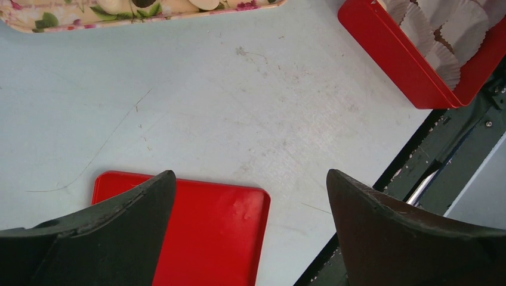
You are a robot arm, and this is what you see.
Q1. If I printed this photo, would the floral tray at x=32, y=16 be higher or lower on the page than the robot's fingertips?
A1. higher

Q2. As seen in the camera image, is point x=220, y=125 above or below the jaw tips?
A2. above

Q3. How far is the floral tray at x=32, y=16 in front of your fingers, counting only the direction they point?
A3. 17.6 cm

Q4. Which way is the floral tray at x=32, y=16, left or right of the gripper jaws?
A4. left

